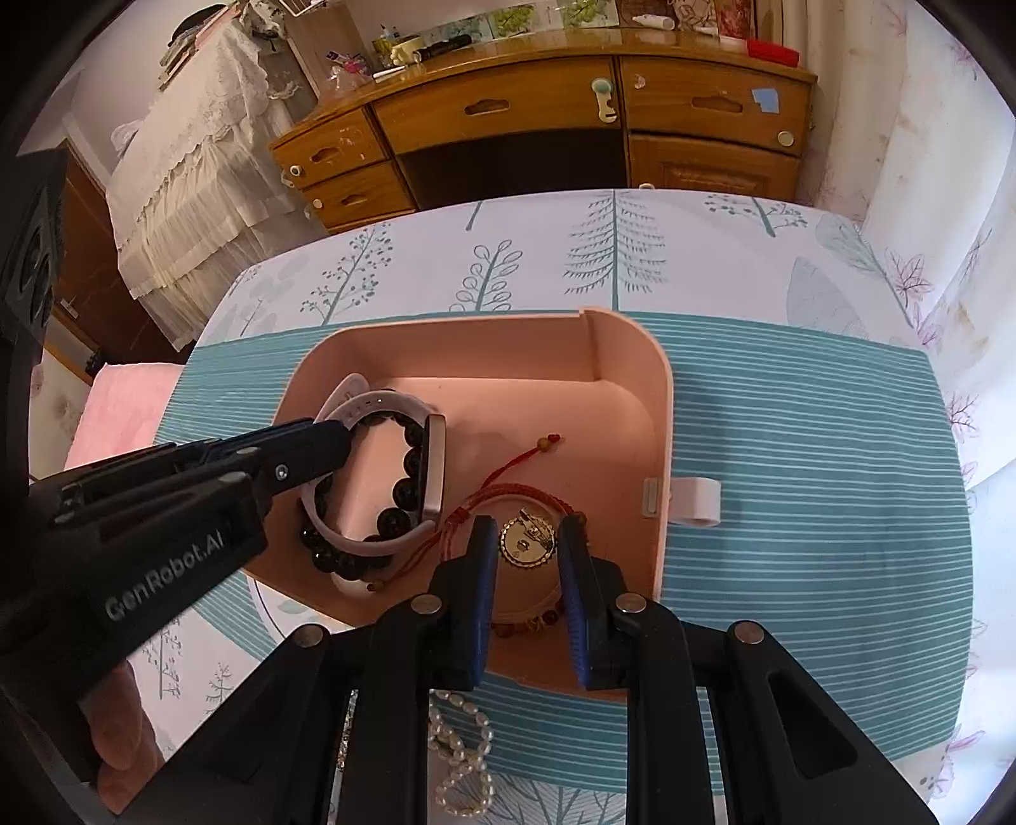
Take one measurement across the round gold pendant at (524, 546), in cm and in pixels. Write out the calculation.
Physical size ≈ 2.3 cm
Edges: (516, 566), (538, 516)
Apparent size = sqrt((538 - 516)^2 + (566 - 516)^2) = 55 px
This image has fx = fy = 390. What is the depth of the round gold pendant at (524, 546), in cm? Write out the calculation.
Depth = focal length * physical size / apparent size = 390 * 2.3 / 55 = 16.3 cm
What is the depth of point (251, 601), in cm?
17.6
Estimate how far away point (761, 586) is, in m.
0.130
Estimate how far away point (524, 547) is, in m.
0.156
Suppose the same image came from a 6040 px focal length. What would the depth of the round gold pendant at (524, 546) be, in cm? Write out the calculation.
Depth = focal length * physical size / apparent size = 6040 * 2.3 / 55 = 252.6 cm
